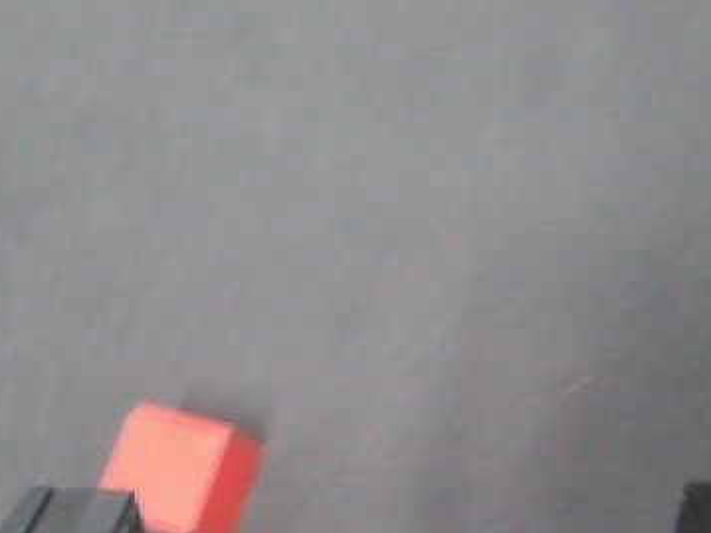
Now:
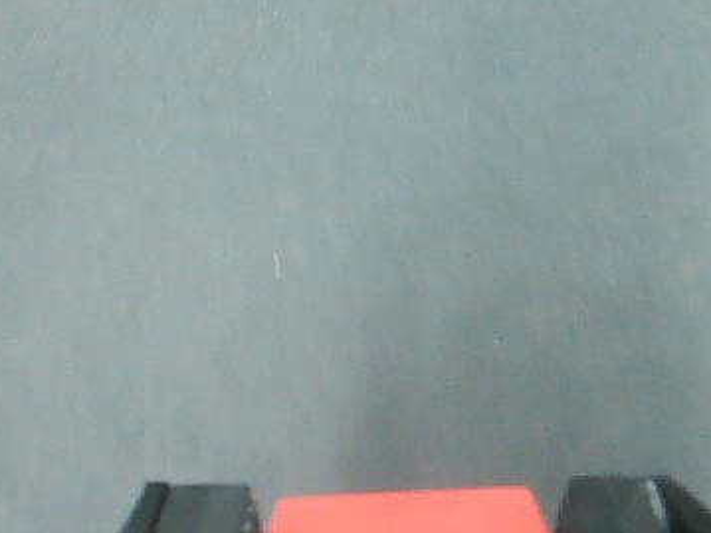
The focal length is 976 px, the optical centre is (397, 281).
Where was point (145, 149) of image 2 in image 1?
[465, 261]
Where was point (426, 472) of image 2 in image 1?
out of view
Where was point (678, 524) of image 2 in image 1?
on the gripper
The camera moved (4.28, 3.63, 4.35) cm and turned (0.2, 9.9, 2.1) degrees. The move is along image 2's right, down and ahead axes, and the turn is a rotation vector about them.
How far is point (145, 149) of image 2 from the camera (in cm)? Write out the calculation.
Same point in image 1: (465, 261)
Lens distortion: small
With the camera's turn undone = (465, 261) rotated by (-0.2, -9.9, -2.1) degrees = (295, 265)
Disparity in x = 295 - 145 = 150 px
Pixels from centre = 295 - 397 = -102 px
Depth = (focal length * move right - pixels from centre * move ahead) / disparity = (976 * 4.28 - (-102) * 4.35) / 150 = (4177.28 - (-443.7)) / 150 = 4620.98 / 150 = 30.8 cm
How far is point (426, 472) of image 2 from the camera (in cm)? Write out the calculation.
Same point in image 1: out of view, so can't triangulate
Estimated depth: about 26.8 cm
